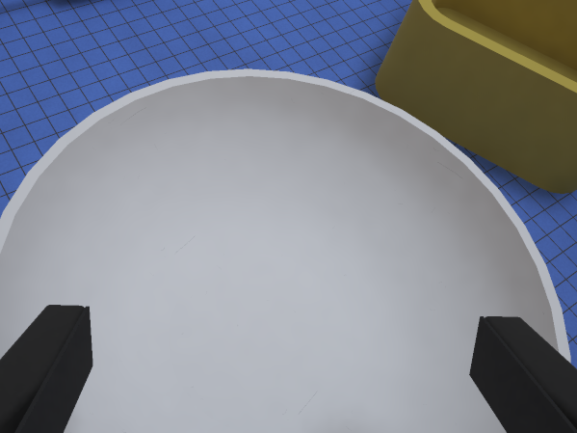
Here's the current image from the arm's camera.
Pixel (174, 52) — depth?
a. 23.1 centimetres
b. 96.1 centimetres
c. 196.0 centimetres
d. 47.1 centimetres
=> a
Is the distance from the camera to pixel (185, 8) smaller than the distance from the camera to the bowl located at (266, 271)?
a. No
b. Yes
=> a
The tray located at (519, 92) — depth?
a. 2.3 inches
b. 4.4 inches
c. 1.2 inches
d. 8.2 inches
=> d
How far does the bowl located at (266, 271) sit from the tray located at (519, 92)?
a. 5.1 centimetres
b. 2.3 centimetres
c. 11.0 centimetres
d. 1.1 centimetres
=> c
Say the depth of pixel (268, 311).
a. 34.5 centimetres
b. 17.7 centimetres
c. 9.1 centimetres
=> b
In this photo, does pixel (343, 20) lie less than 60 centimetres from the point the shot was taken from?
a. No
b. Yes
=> b
